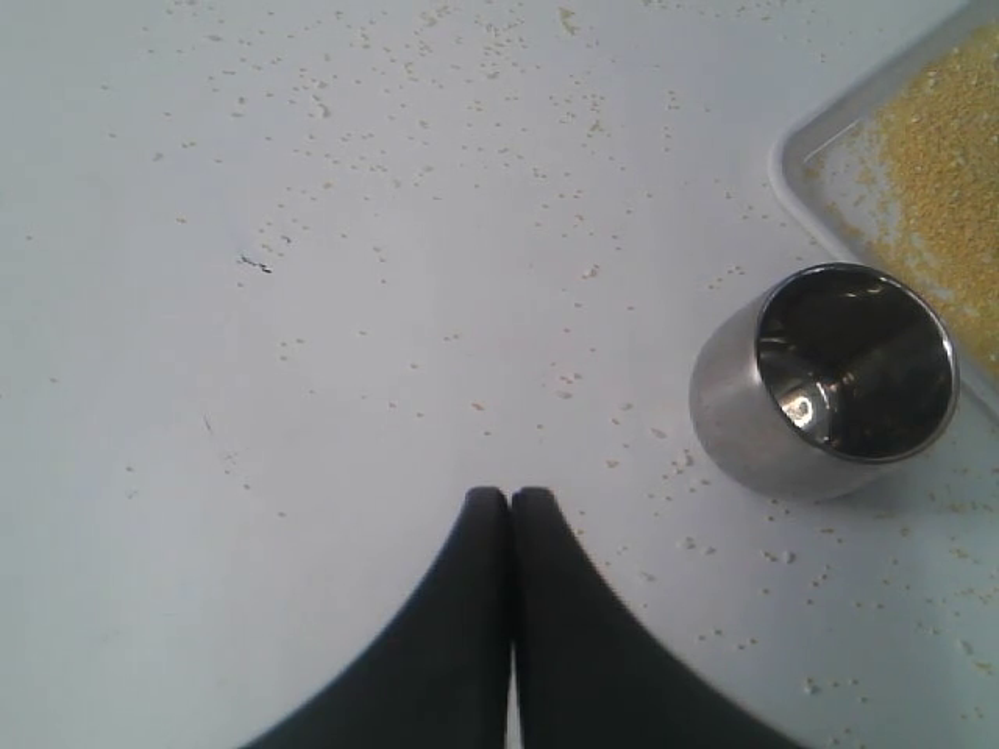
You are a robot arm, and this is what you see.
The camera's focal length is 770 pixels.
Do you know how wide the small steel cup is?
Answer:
3.7 inches.
